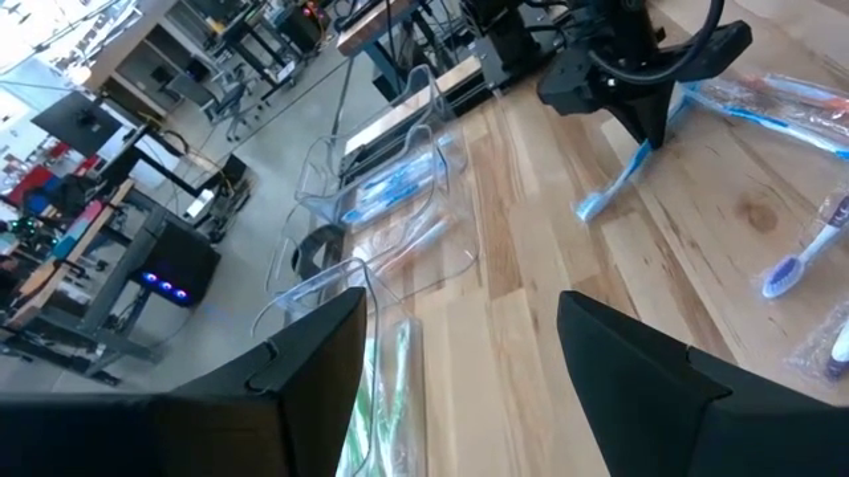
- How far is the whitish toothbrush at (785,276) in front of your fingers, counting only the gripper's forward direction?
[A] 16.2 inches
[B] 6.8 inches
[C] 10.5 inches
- B
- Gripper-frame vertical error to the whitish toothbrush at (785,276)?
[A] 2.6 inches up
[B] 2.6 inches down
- B
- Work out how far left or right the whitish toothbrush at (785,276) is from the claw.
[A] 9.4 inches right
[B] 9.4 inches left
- A
